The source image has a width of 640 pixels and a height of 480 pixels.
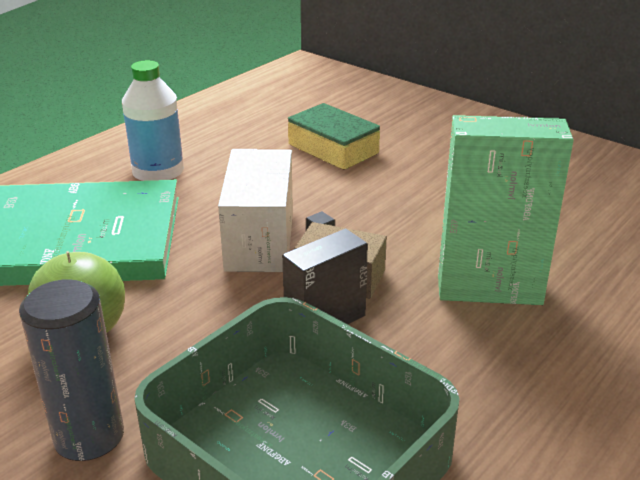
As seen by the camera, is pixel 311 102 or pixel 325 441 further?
pixel 311 102

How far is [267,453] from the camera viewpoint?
61.0 cm

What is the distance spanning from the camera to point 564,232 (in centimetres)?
87.1

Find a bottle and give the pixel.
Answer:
(152, 125)

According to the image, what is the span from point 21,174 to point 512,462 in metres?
0.674

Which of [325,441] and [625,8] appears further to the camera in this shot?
[625,8]

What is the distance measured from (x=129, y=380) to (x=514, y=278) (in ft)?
1.162

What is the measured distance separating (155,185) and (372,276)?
0.960 feet

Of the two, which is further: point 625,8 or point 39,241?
point 625,8

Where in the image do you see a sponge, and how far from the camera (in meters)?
(334,135), 0.982 meters

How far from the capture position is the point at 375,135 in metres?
1.004

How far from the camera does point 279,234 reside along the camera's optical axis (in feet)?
2.579

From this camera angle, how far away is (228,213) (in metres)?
0.774

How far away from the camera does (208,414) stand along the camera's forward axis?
64.4cm

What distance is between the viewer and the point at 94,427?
0.590 meters

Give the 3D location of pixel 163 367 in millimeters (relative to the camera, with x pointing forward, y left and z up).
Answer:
(609, 117, -95)

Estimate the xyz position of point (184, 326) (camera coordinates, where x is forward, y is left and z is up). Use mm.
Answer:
(740, 123, -78)

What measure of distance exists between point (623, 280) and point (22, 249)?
0.590 metres

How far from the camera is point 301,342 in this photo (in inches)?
27.25
